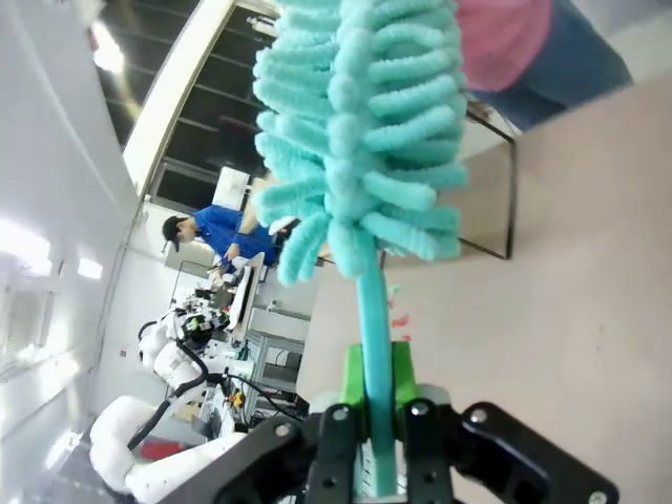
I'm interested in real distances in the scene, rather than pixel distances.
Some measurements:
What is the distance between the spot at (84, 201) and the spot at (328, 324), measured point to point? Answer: ~3408 mm
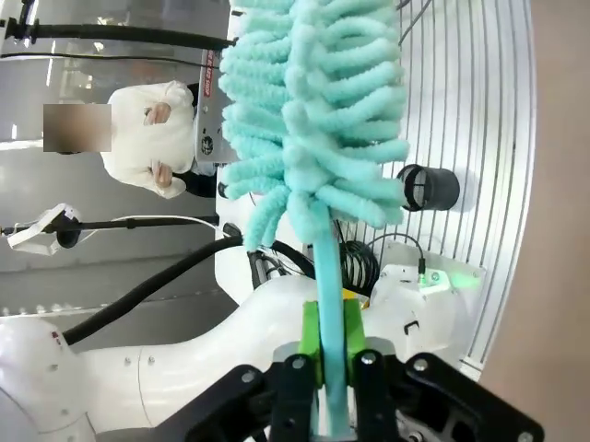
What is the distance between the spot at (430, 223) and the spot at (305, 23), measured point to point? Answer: ~557 mm
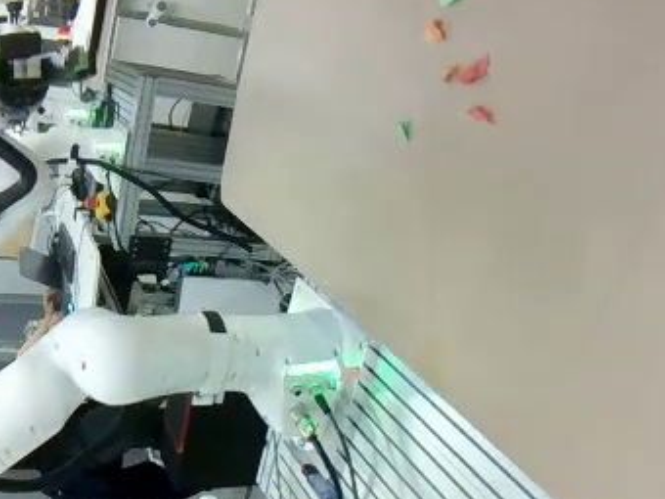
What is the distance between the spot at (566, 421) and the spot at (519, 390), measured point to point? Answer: ~53 mm
